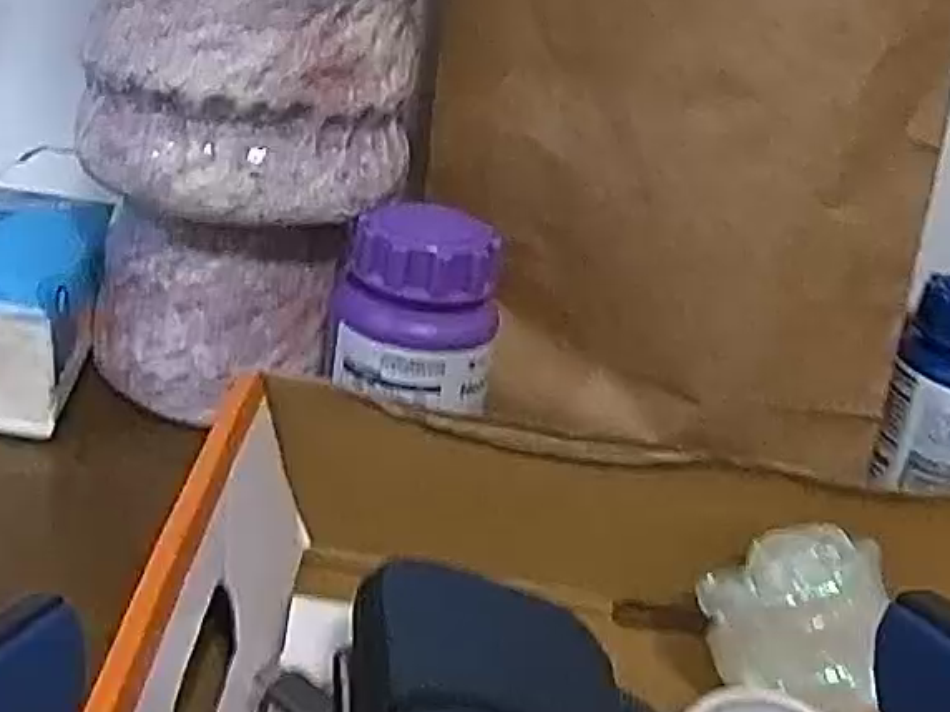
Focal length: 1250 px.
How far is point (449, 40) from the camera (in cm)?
48.7
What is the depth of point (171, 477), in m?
0.456
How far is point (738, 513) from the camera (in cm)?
40.4
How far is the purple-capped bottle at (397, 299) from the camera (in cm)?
45.9
